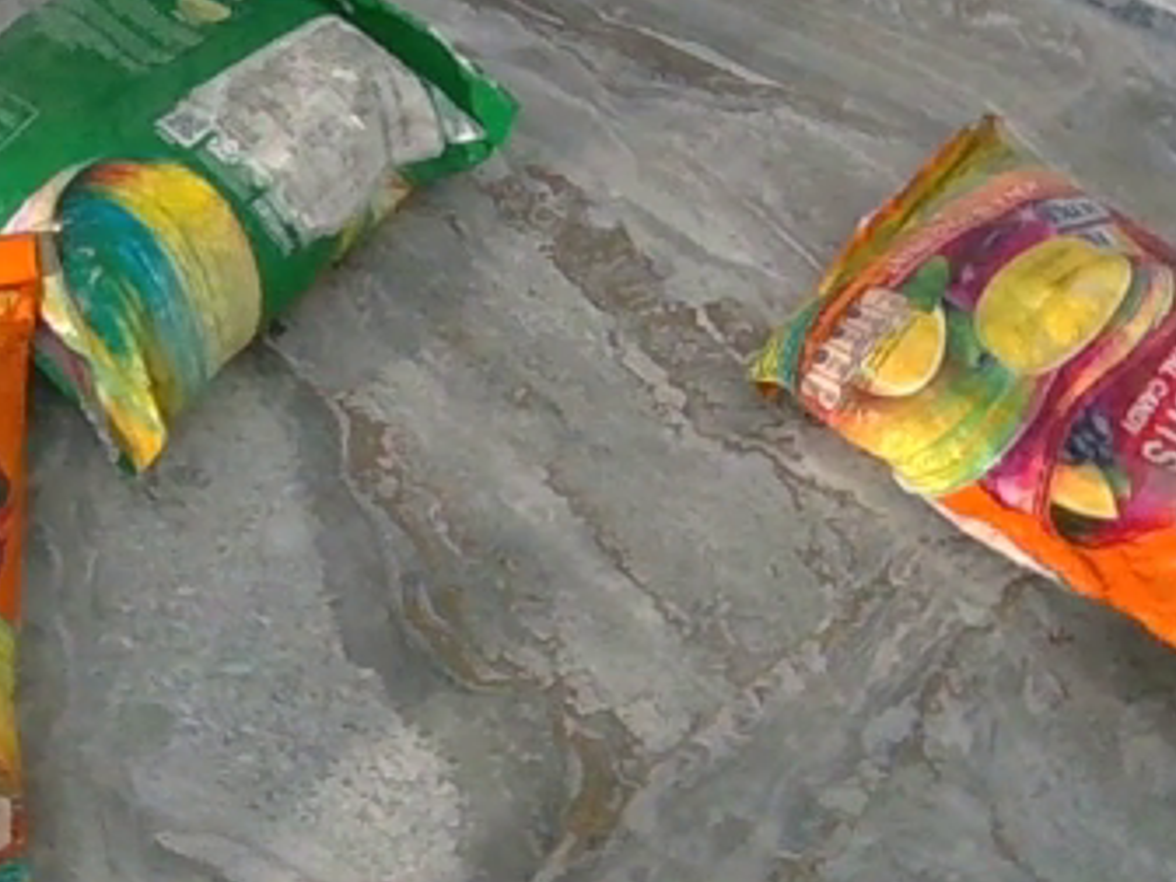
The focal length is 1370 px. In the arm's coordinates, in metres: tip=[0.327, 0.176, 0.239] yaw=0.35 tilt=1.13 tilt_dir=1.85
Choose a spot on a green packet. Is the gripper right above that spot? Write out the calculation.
Green packet: pixel (204, 117)
Going straight down, the gripper lands: below the picture
Offset right in the picture ≈ -0.055 m
Offset up in the picture ≈ 0.220 m
Picture right, in the arm's axes = (cos(yaw), sin(yaw)) = (cos(0.35), sin(0.35)) = (0.939, 0.343)
Picture up, in the arm's axes = (-sin(yaw), cos(yaw)) = (-0.343, 0.939)
Move = offset right × picture right + offset up × picture up = -0.055 × (0.939, 0.343) + 0.220 × (-0.343, 0.939) = (-0.127, 0.188) m
Target = tip + move = (0.327, 0.176) + (-0.127, 0.188) = (0.200, 0.364) m
Distance to move = √((-0.127)² + 0.188²) = 0.227 m
Lined up (within 0.02 m)? 0.227 ≥ 0.02, so no
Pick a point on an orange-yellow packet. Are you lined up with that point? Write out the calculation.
Orange-yellow packet: pixel (1135, 428)
Going straight down, the gripper lands: below the picture
Offset right in the picture ≈ 0.193 m
Offset up in the picture ≈ 0.158 m
Picture right, in the arm's axes = (cos(yaw), sin(yaw)) = (cos(0.35), sin(0.35)) = (0.939, 0.343)
Picture up, in the arm's axes = (-sin(yaw), cos(yaw)) = (-0.343, 0.939)
Move = offset right × picture right + offset up × picture up = 0.193 × (0.939, 0.343) + 0.158 × (-0.343, 0.939) = (0.127, 0.215) m
Target = tip + move = (0.327, 0.176) + (0.127, 0.215) = (0.454, 0.391) m
Distance to move = √(0.127² + 0.215²) = 0.250 m
Lined up (within 0.02 m)? 0.250 ≥ 0.02, so no
